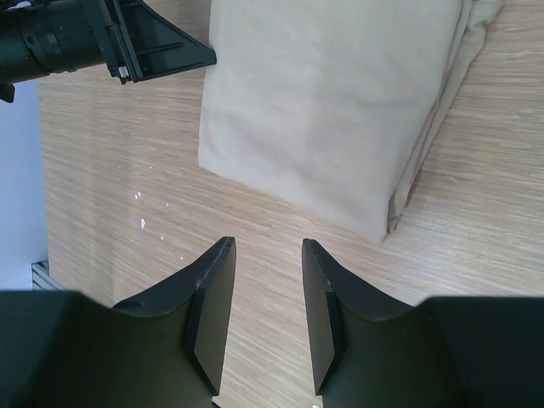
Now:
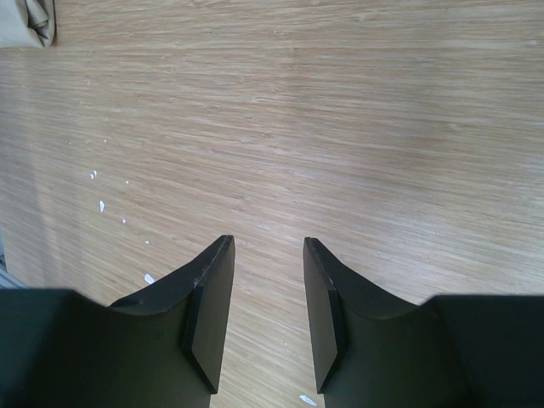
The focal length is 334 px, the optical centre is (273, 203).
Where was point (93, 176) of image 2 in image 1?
[137, 197]
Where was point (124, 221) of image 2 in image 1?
[162, 238]
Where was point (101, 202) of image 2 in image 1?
[142, 220]
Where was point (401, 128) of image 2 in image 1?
[408, 177]
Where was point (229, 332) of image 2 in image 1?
[249, 343]
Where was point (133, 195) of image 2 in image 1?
[171, 216]
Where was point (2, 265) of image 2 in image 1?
[45, 270]
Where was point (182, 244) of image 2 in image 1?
hidden
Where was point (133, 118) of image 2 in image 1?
[176, 150]
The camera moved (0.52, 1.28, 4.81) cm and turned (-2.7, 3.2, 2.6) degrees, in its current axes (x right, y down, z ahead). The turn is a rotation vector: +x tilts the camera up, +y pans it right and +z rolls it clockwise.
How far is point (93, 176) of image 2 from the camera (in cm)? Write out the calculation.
Match in image 1: (137, 197)
Lens distortion: small
Corrected for the turn = (137, 197) rotated by (2.7, -3.2, -2.6) degrees = (114, 188)
Shift in x = 114 - 93 = 21 px
Pixels from centre = 114 - 273 = -159 px
Depth = (focal length × move right - pixels from centre × move ahead) / shift = (334 × 0.52 - (-159) × 4.81) / 21 = (173.68 - (-764.79)) / 21 = 938.47 / 21 = 44.7 cm
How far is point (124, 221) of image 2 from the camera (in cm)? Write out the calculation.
Match in image 1: (162, 238)
Lens distortion: small
Corrected for the turn = (162, 238) rotated by (2.7, -3.2, -2.6) degrees = (143, 228)
Shift in x = 143 - 124 = 19 px
Pixels from centre = 143 - 273 = -130 px
Depth = (focal length × move right - pixels from centre × move ahead) / shift = (334 × 0.52 - (-130) × 4.81) / 19 = (173.68 - (-625.3)) / 19 = 798.98 / 19 = 42.1 cm
